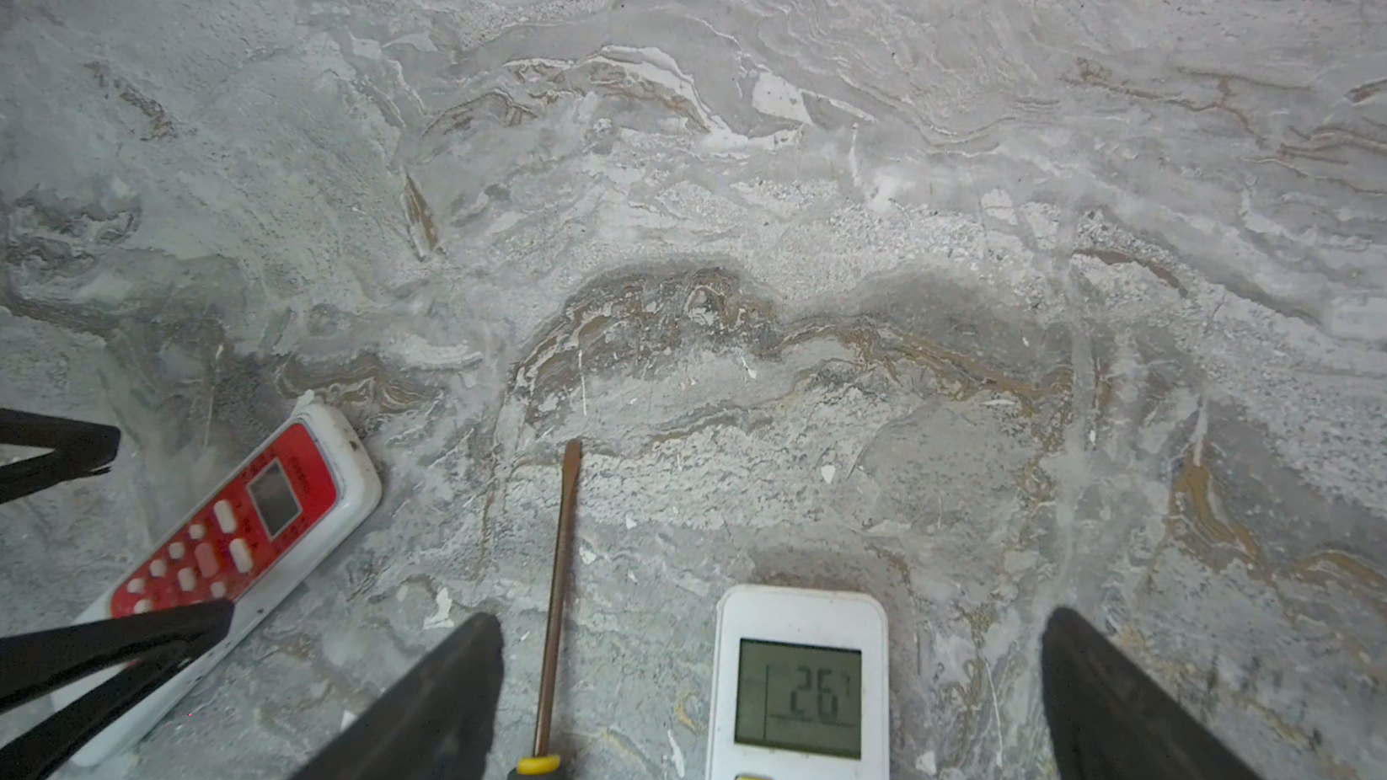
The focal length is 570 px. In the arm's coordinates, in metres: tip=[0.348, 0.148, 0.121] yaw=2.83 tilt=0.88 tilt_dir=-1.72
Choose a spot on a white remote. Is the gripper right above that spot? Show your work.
White remote: pixel (797, 699)
Going straight down, the gripper lands at: (820, 607)
Error right in the image ≈ -0.007 m
Error up in the image ≈ -0.023 m
Image right, in the arm's axes = (cos(yaw), sin(yaw)) = (cos(2.83), sin(2.83)) = (-0.952, 0.307)
Image up, in the arm's axes = (-sin(yaw), cos(yaw)) = (-0.307, -0.952)
Move = error right * image right + error up * image up = -0.007 * (-0.952, 0.307) + (-0.023) * (-0.307, -0.952) = (0.014, 0.020) m
New position = tip + move = (0.348, 0.148) + (0.014, 0.020) = (0.362, 0.168) m
Distance to move = sqrt(0.014^2 + 0.020^2) = 0.024 m
Lined up (within 0.02 m)? 0.024 >= 0.02, so no
